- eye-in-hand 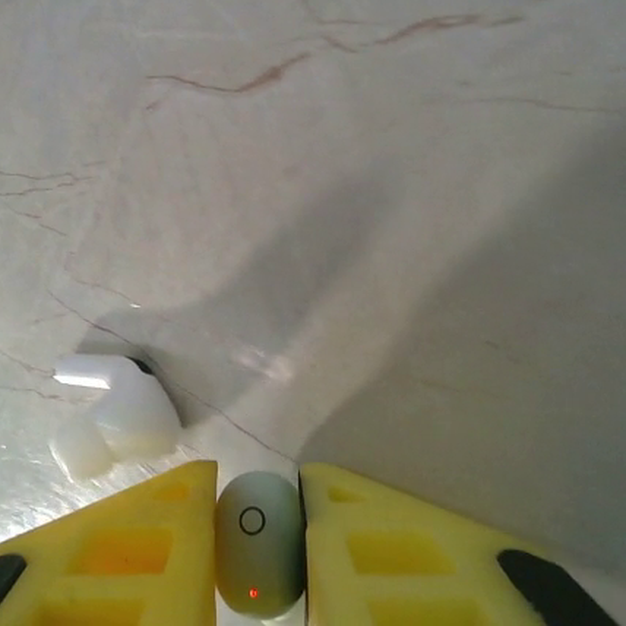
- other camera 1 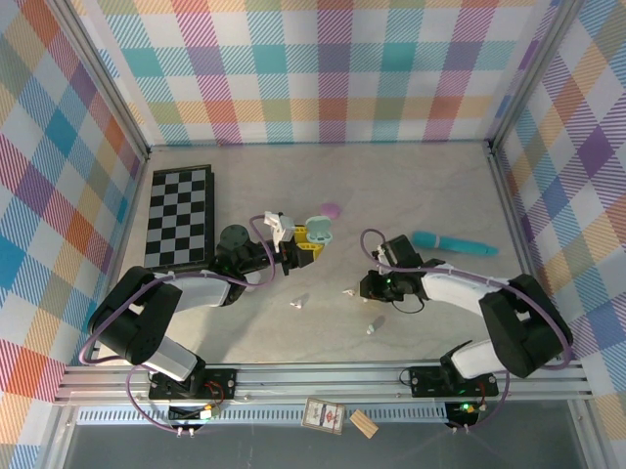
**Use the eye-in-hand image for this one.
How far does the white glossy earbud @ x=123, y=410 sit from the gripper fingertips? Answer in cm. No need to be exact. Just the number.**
3

